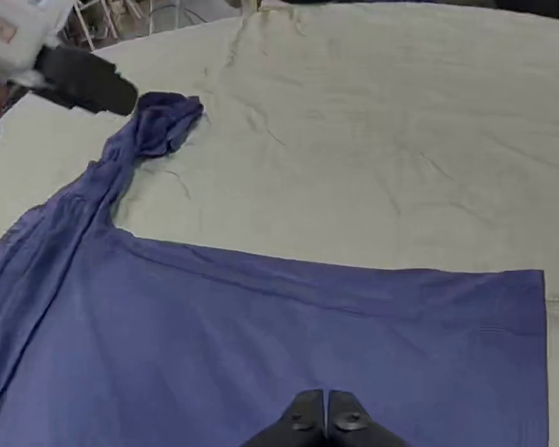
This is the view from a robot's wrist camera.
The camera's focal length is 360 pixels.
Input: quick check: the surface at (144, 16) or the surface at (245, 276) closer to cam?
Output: The surface at (245, 276).
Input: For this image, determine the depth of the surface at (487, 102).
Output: 14.2 in.
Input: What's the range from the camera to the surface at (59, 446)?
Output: 8.0 in.
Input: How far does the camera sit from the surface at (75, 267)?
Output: 12.4 in.
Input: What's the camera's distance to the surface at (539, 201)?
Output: 9.9 in.
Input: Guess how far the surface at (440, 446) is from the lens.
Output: 6.3 in.
